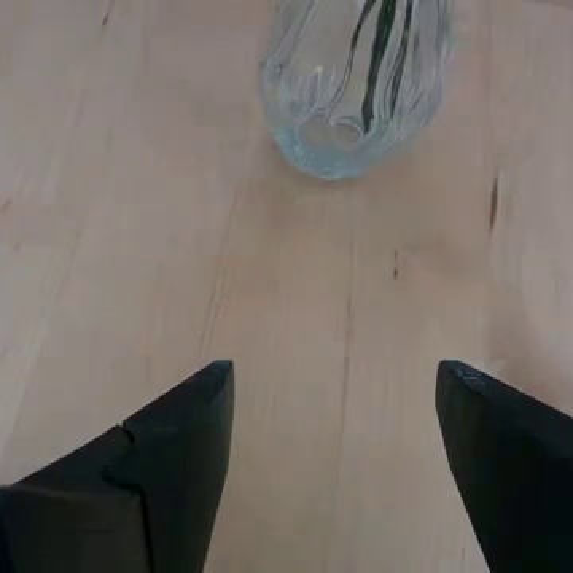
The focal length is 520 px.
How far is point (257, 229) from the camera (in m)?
0.18
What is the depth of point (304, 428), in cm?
15.7
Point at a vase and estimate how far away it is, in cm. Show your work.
Pixel: (360, 80)
Edge pixels: (261, 89), (443, 89)
Size in pixels = 443 - 261 = 182 px
Physical size: about 5.9 cm
Depth = focal length * physical size / size in pixels = 520 * 5.9 / 182 = 16.9 cm
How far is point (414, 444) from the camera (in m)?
0.16
